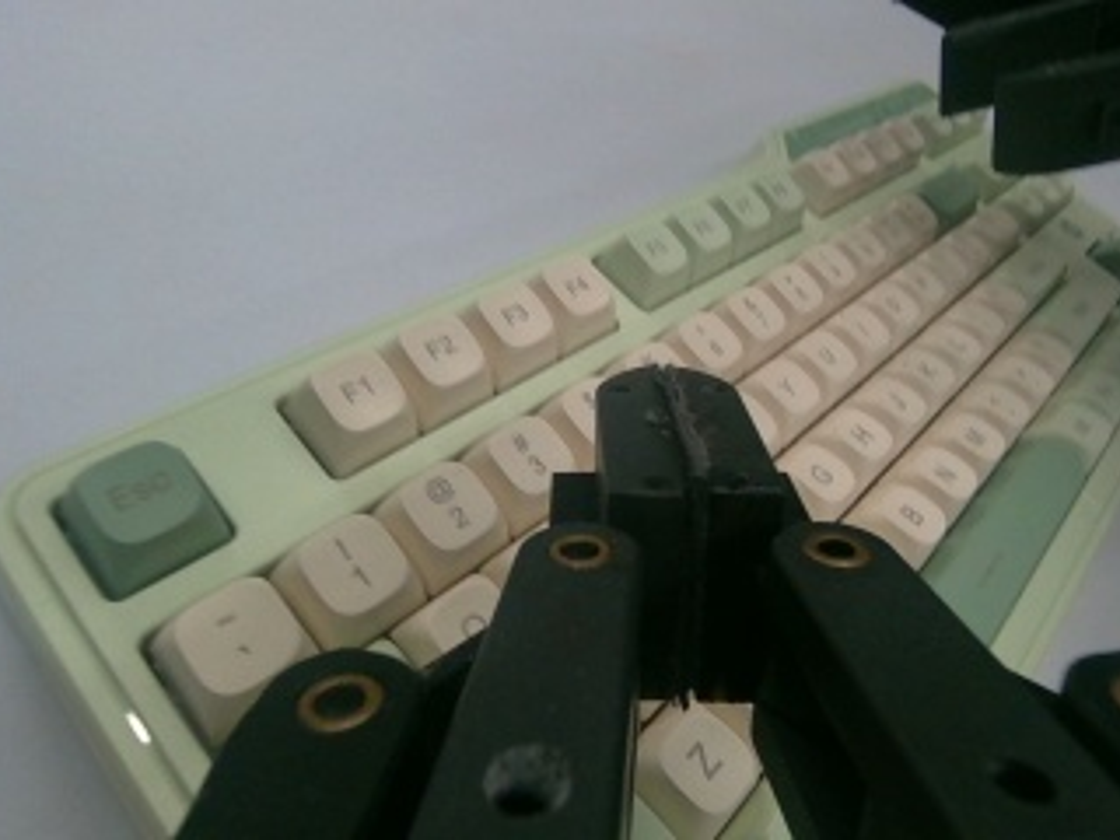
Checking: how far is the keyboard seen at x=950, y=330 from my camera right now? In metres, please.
approx. 0.209 m
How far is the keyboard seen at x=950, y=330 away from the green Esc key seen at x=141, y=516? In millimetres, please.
approx. 197 mm
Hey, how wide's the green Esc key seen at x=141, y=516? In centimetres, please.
approx. 1.9 cm
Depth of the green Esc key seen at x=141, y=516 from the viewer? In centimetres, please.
approx. 10.9 cm
